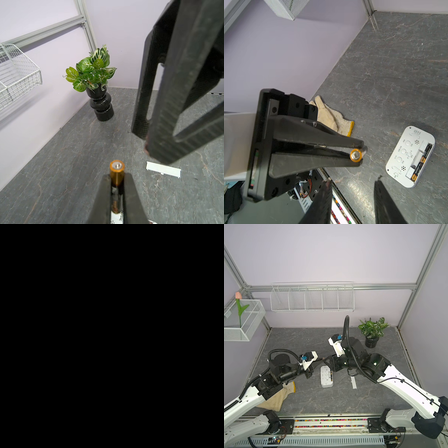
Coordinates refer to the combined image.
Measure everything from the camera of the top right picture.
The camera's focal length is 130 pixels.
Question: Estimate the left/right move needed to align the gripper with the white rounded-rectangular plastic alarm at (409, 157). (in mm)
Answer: Right by 144mm.

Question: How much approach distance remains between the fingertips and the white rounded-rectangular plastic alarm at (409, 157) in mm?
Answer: Roughly 189mm.

